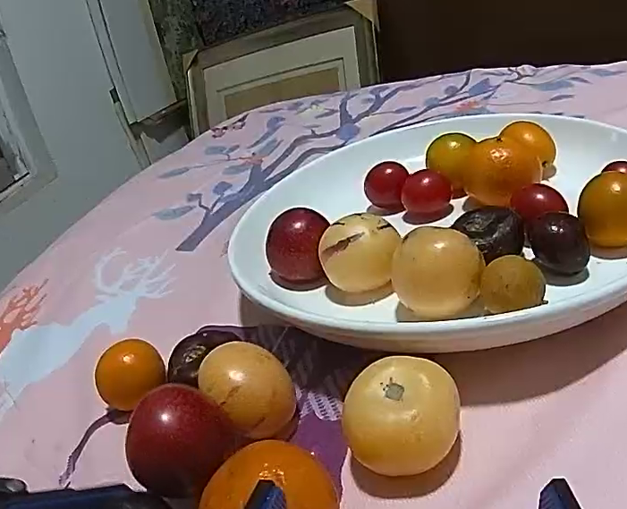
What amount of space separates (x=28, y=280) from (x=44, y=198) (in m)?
1.038

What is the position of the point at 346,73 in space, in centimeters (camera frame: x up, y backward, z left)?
(48.5, -142.1, -7.3)

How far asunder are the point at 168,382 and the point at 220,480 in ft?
0.350

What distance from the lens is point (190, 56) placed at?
168.3cm

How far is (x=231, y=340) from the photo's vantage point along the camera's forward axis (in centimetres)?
26.2

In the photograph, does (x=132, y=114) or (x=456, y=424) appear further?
(x=132, y=114)

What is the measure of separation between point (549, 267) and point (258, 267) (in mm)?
148

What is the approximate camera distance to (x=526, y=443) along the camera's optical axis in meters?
0.173

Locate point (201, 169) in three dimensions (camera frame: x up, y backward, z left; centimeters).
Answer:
(9.7, -60.8, 12.7)

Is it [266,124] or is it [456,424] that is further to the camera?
[266,124]

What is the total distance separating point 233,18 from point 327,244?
5.369ft

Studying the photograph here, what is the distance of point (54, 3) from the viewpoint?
1342mm

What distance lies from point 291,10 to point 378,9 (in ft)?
1.098

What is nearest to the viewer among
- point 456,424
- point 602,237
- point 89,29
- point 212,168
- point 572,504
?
point 572,504

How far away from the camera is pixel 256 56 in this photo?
1.541 metres

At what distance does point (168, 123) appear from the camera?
1.730 metres

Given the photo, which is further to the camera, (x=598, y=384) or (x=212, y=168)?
(x=212, y=168)

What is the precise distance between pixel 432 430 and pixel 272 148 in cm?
45.8

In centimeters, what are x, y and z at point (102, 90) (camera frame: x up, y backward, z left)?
(50.2, -151.8, 63.9)

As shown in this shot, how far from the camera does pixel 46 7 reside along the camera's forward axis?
4.347ft

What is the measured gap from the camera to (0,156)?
1.352 m

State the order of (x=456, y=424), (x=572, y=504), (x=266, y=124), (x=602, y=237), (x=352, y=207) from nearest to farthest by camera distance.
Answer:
(x=572, y=504) < (x=456, y=424) < (x=602, y=237) < (x=352, y=207) < (x=266, y=124)

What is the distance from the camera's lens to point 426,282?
0.738ft
